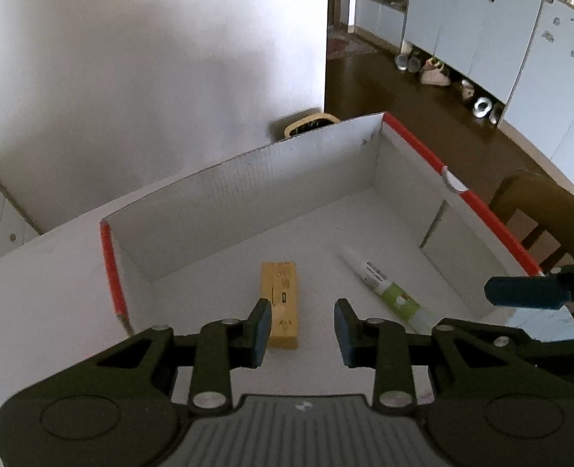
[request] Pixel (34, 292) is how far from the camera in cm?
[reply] about 31.1 cm
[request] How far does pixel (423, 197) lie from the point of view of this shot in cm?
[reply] about 28.5 cm
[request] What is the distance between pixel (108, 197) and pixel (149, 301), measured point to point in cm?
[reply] about 102.6 cm
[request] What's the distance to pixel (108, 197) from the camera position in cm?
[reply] about 109.6 cm
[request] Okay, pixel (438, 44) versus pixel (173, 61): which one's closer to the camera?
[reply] pixel (173, 61)
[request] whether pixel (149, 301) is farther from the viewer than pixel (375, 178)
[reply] nope
